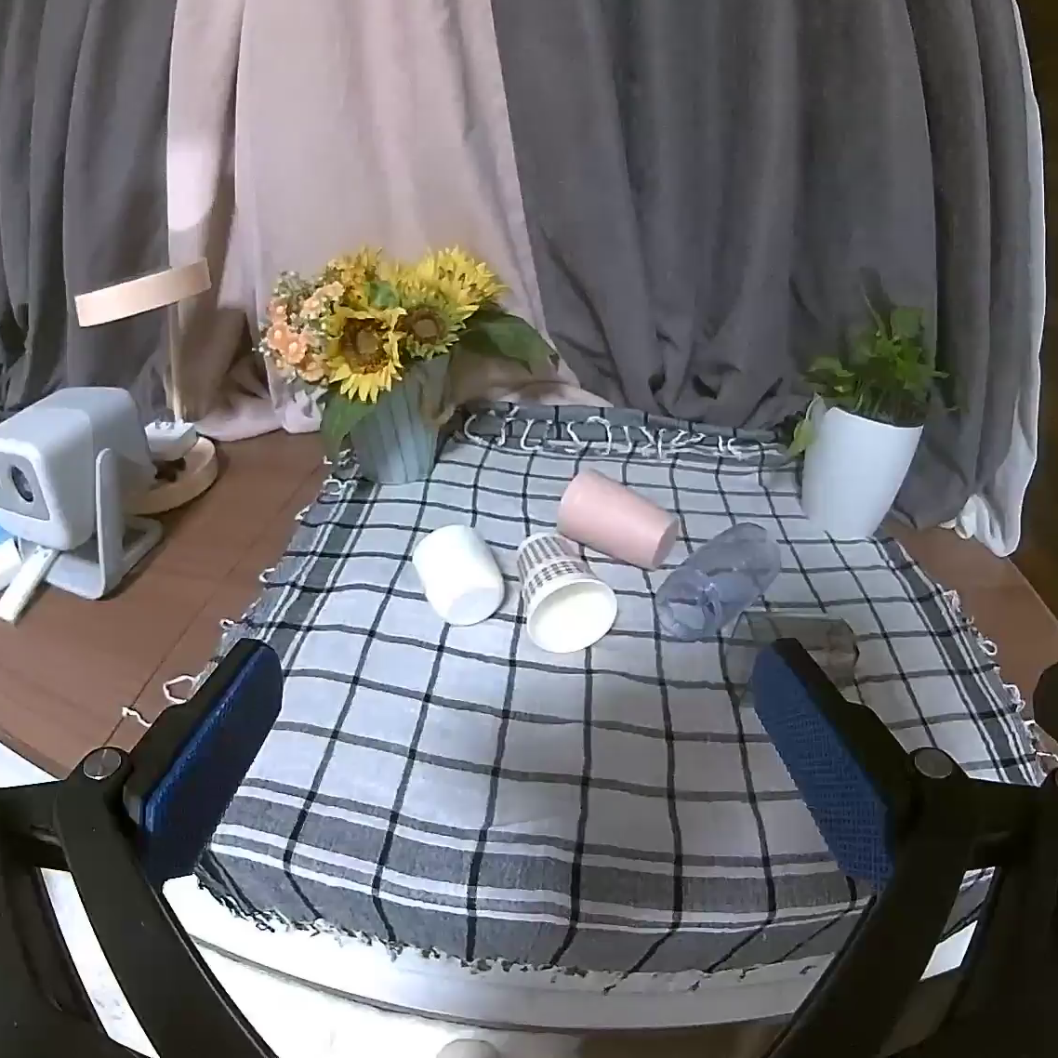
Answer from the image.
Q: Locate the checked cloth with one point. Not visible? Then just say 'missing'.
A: (506, 741)
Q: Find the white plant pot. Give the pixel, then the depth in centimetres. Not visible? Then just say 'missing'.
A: (859, 462), 54 centimeters
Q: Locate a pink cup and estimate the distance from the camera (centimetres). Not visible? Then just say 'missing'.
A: (614, 517), 53 centimeters
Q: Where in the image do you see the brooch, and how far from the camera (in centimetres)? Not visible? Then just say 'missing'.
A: missing
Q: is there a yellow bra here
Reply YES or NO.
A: NO.
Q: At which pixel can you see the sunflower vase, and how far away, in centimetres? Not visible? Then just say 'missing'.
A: (391, 428), 63 centimeters
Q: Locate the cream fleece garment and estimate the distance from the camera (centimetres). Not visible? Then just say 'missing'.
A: missing
